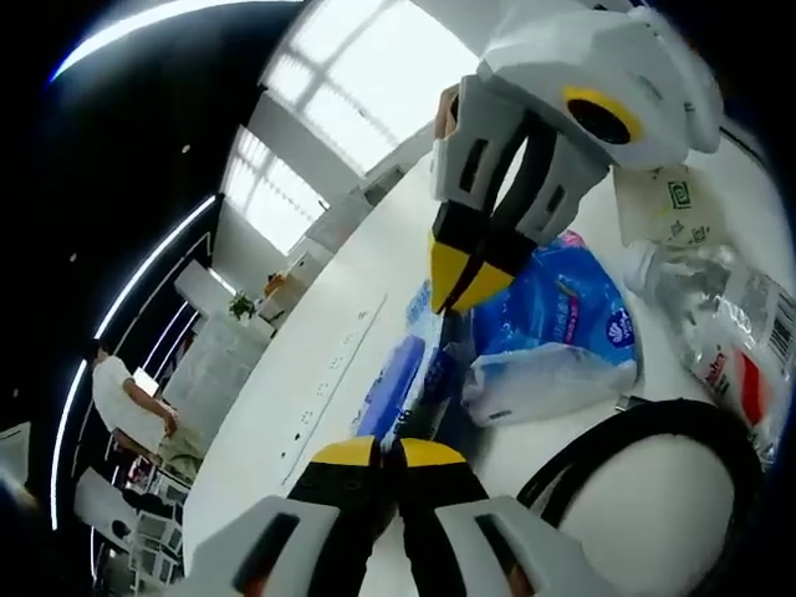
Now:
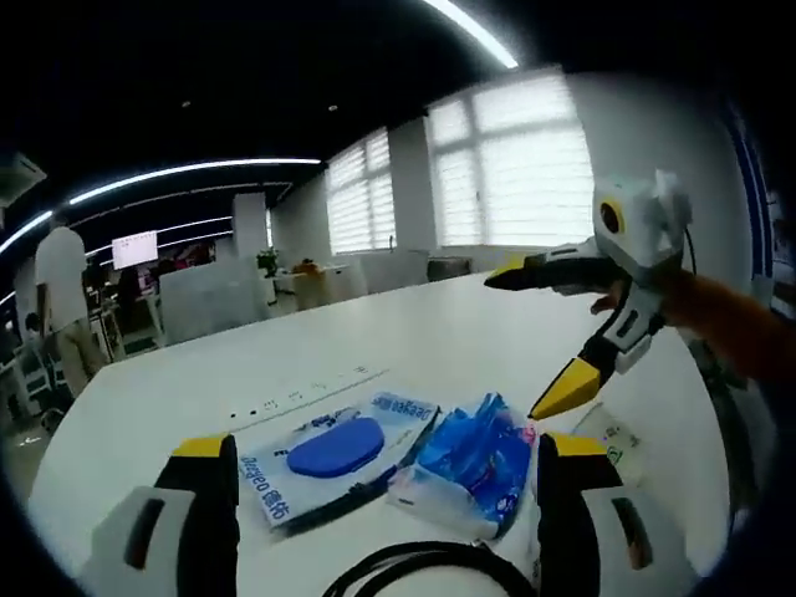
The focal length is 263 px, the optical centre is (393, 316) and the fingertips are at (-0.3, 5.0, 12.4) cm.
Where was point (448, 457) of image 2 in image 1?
[509, 320]
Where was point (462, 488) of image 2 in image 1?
[555, 345]
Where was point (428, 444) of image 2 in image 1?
[473, 326]
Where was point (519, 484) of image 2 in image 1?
[614, 294]
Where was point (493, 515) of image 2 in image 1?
[619, 353]
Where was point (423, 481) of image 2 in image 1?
[504, 374]
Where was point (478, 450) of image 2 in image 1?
[538, 288]
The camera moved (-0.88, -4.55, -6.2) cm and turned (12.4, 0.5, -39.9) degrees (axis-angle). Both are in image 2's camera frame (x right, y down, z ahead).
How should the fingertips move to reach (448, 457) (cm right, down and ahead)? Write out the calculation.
Match in image 1: (509, 320)
Lens distortion: too large to triangulate
Depth ≈ 16.5 cm
Right of the camera ≈ 3.9 cm
Down from the camera ≈ 10.1 cm
From the fingertips = (right, down, depth) - fingertips = (3.9, 10.1, 16.5) - (-0.3, 5.0, 12.4) = (4.2, 5.1, 4.1) cm
Would closing now pinch that exact spot? no
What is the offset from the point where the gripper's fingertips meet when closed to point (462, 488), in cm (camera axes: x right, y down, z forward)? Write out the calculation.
Match in image 1: (555, 345)
Lens distortion: significant, but it mostly cancels in the depth
Without the rotation = (555, 345) rotated by (-12.4, -0.5, 39.9) degrees = (486, 508)
Disparity in x = 486 - 462 = 24 px
Pixels from centre = 486 - 393 = 93 px
Depth = (focal length · move right - pixels from centre · move ahead) / disparity = (263 · (-0.88) - 93 · (-6.2)) / 24 = (-231.44 - (-576.6)) / 24 = 345.16 / 24 = 14.4 cm
Right of the camera ≈ 4.6 cm
Down from the camera ≈ 11.4 cm
From the fingertips = (right, down, depth) - fingertips = (4.6, 11.4, 14.4) - (-0.3, 5.0, 12.4) = (4.9, 6.4, 2.0) cm
Would closing now pinch that exact spot? no
